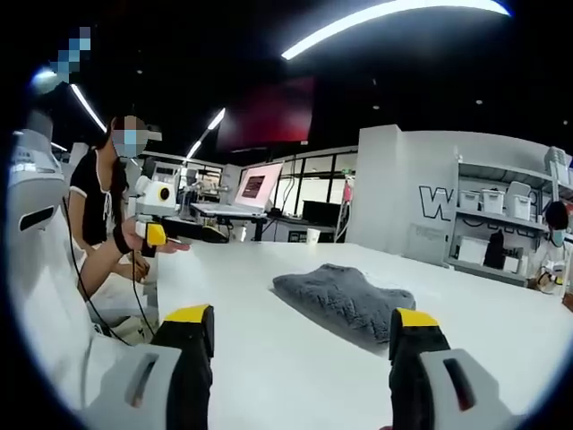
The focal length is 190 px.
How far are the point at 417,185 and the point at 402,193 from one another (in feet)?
0.916

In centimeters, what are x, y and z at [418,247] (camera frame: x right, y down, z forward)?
(129.4, 24.9, 171.2)

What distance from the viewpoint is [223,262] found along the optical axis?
0.483 m

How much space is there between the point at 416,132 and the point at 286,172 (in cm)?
382.1

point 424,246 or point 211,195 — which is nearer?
point 424,246

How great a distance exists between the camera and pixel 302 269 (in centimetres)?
55.4

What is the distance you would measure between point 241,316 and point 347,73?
2.677 m

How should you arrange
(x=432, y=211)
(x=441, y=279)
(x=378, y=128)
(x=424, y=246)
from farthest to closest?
(x=378, y=128) > (x=432, y=211) > (x=424, y=246) > (x=441, y=279)

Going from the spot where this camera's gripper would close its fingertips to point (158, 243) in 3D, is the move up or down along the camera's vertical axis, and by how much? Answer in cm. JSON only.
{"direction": "up", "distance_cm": 3.2}

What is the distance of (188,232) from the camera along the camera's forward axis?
0.308 meters

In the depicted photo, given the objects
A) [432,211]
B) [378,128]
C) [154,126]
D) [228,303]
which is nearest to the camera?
[228,303]

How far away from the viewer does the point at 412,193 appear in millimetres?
2437

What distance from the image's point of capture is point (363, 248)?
117.0 centimetres

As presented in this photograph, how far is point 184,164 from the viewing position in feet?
19.171

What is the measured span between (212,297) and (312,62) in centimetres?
260.6

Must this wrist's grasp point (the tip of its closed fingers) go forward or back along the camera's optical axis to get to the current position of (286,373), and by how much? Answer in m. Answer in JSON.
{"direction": "forward", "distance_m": 0.028}

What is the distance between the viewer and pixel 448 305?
1.113ft

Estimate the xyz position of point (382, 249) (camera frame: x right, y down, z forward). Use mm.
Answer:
(1225, 360, 2504)

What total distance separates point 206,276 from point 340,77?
267.6 cm

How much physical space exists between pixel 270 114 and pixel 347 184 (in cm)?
231.2

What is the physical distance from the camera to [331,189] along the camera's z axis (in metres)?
4.108

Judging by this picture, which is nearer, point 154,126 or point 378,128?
point 378,128

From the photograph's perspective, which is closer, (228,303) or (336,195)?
(228,303)

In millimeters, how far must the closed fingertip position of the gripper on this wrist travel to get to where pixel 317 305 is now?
175

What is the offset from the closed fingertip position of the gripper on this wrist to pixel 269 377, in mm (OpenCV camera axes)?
(-40, 101, 17)

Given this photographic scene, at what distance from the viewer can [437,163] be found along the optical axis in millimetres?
2125

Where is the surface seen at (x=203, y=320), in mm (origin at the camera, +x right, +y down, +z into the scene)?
(-50, 51, 83)
